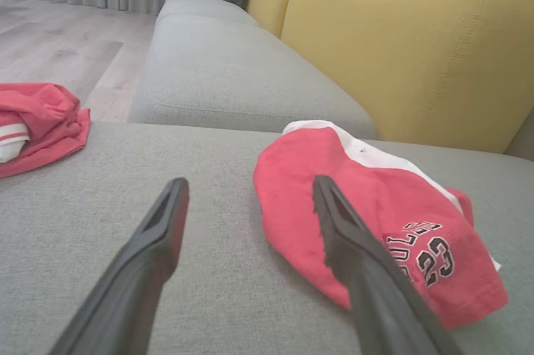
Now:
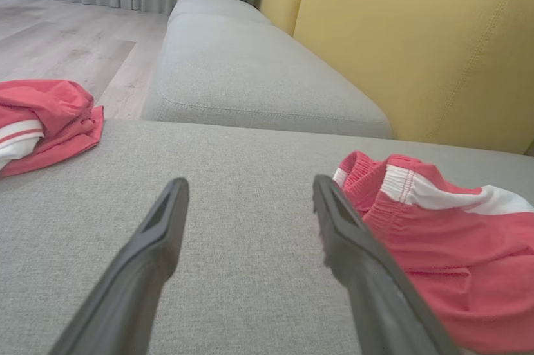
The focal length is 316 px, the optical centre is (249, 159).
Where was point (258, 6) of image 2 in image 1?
[246, 8]
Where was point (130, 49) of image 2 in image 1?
[117, 50]
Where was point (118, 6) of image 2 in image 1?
[105, 7]
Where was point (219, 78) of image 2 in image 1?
[207, 80]
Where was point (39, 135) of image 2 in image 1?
[25, 138]
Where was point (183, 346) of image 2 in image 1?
[168, 342]
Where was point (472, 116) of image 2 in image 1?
[453, 116]
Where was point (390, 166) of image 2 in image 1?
moved
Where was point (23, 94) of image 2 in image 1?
[8, 97]
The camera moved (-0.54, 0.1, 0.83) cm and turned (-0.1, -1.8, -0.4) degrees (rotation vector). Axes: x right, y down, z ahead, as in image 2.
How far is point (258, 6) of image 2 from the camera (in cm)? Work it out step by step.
Match in image 1: (246, 8)
Lens distortion: small
With the camera's turn undone = (246, 8) rotated by (0.1, 1.8, 0.4) degrees = (257, 7)
Parallax in x = 257 − 258 = -1 px, too small to triangulate
Depth by eye ≈ 234.5 cm
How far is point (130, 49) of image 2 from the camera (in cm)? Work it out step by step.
Match in image 1: (117, 50)
Lens distortion: small
With the camera's turn undone = (117, 50) rotated by (0.1, 1.8, 0.4) degrees = (129, 50)
Parallax in x = 129 − 130 = -1 px, too small to triangulate
Depth by eye ≈ 205.4 cm
